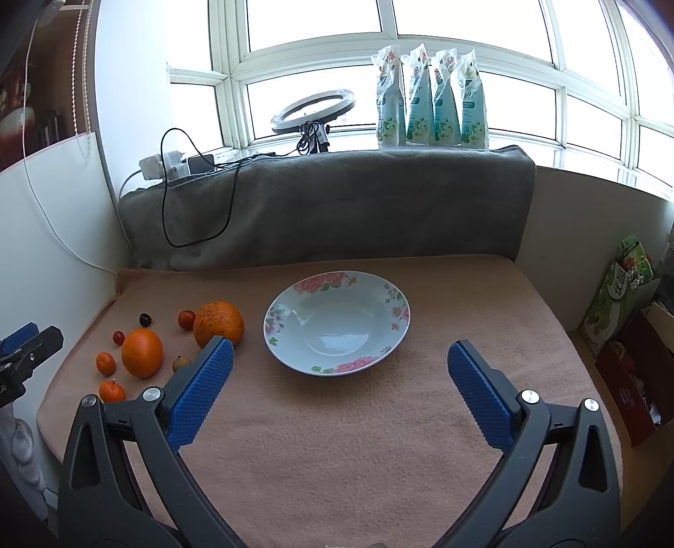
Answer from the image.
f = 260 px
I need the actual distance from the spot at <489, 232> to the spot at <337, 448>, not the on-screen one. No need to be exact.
0.39 m
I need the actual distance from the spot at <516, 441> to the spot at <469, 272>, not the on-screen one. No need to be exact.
0.38 m
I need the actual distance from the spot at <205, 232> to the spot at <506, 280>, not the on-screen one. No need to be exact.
0.52 m
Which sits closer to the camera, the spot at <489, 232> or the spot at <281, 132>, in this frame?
the spot at <489, 232>
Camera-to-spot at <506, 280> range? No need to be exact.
0.36 m
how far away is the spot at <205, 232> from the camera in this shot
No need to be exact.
0.42 m
